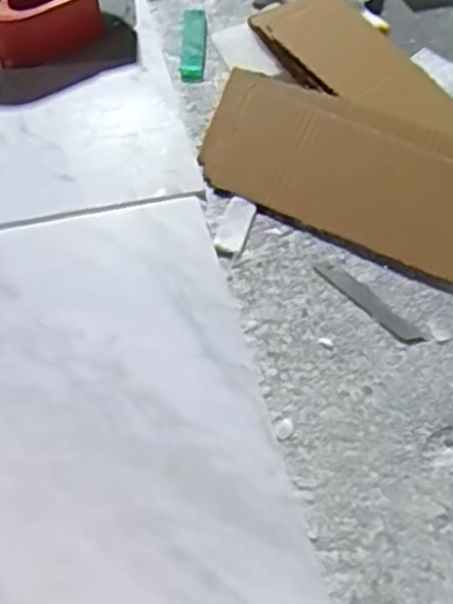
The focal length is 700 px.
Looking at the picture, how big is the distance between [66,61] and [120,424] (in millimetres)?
391

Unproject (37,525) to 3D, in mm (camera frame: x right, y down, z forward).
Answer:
(-124, 146, 467)

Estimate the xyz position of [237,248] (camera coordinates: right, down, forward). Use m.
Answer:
(0.009, -0.046, 0.602)

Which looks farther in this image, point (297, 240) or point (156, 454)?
point (297, 240)

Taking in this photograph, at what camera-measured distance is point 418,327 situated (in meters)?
0.572

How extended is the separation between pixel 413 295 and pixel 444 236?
6.2 centimetres

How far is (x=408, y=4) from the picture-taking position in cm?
77.5

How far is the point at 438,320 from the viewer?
576mm

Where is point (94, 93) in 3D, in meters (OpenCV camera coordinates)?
(-0.131, -0.208, 0.686)

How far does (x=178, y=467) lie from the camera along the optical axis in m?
0.488

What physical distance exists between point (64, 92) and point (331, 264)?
32.0 centimetres

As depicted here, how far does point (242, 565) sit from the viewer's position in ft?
1.513

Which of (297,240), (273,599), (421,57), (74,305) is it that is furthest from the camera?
(421,57)

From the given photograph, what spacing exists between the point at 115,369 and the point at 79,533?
121 millimetres

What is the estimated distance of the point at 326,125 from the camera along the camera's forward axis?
2.062ft

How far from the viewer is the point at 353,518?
0.490 meters

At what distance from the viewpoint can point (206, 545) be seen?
0.465 m

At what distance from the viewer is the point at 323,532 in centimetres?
48.4

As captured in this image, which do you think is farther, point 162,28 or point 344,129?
point 162,28

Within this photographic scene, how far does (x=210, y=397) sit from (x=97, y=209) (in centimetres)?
20.2

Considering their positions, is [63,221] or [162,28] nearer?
[63,221]

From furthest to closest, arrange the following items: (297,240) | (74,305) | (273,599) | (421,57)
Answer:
(421,57) → (297,240) → (74,305) → (273,599)

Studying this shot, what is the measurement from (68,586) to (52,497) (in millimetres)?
58
